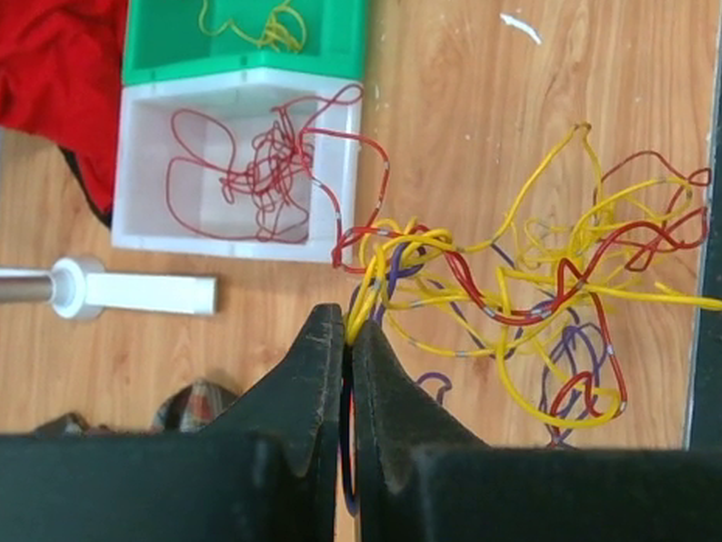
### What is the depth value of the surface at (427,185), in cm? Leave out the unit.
44.0

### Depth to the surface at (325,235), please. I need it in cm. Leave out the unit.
43.5

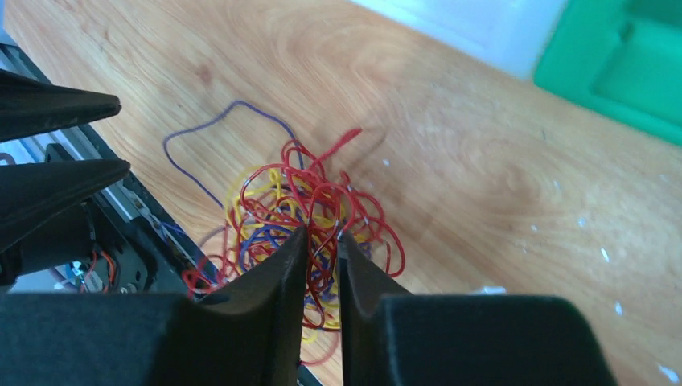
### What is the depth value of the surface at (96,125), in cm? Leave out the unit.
31.8

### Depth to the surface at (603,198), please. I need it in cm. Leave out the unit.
12.7

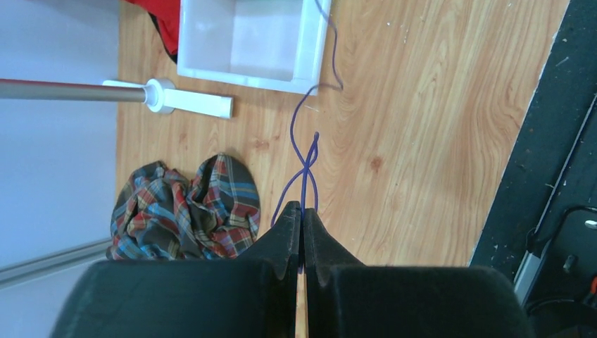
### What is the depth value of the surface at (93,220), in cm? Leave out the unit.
68.5

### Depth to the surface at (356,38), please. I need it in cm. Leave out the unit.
32.6

